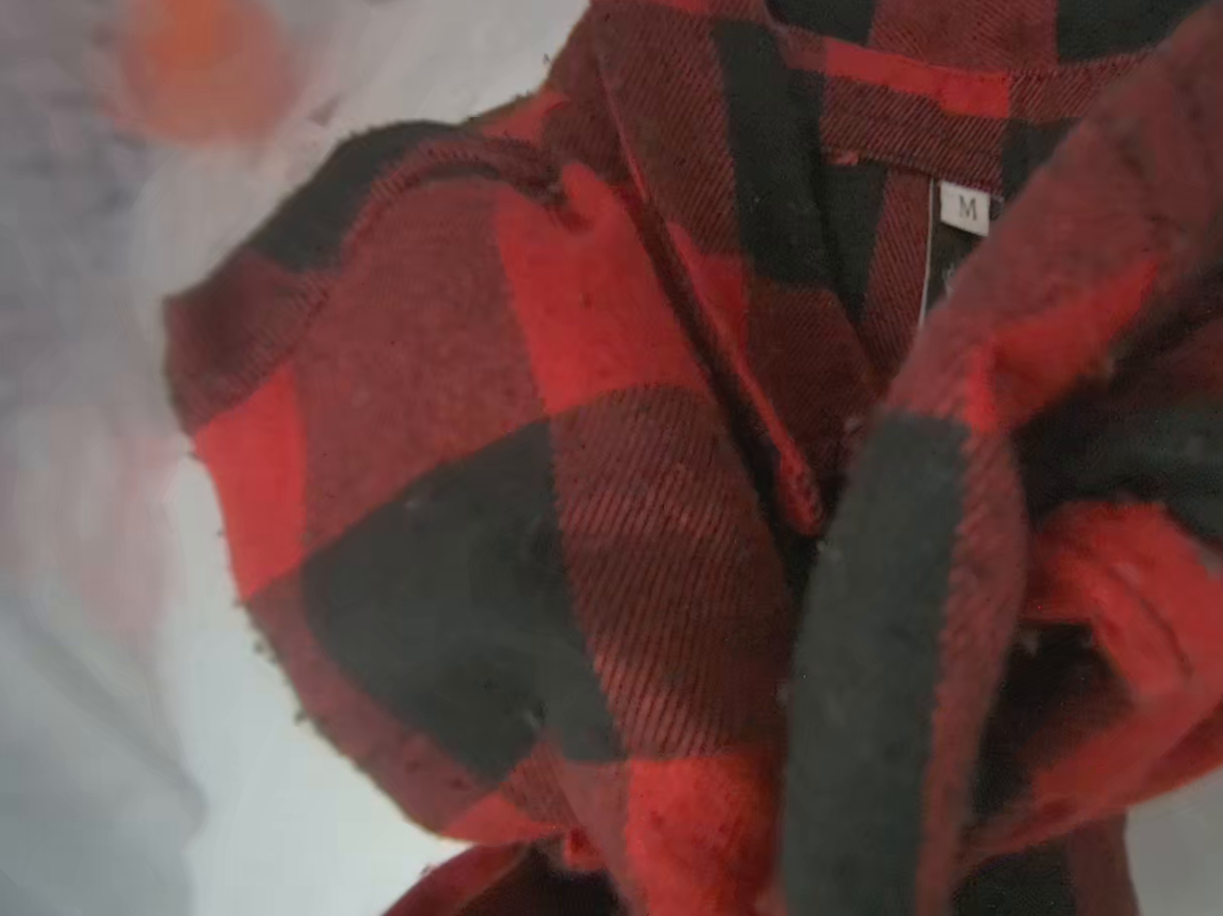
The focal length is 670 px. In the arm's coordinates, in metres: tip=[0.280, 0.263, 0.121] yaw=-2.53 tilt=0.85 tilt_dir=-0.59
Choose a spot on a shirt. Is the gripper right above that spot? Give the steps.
Shirt: at (667, 378)
Where the gripper would land: (855, 715)
Offset right in the picture: about 0.009 m (measured parallel to the ground, though from here the point appears left of the landing spot)
Offset up in the picture: about 0.043 m
Picture right, in the arm's axes = (cos(yaw), sin(yaw)) = (cos(-2.53), sin(-2.53)) = (-0.819, -0.574)
Picture up, in the arm's axes = (-sin(yaw), cos(yaw)) = (0.574, -0.819)
Move = offset right * picture right + offset up * picture up = 0.009 * (-0.819, -0.574) + 0.043 * (0.574, -0.819) = (0.017, -0.040) m
New position = tip + move = (0.280, 0.263) + (0.017, -0.040) = (0.297, 0.223) m
Length of the move = sqrt(0.017^2 + (-0.040)^2) = 0.043 m
Lined up (within 0.02 m)? 0.043 >= 0.02, so no
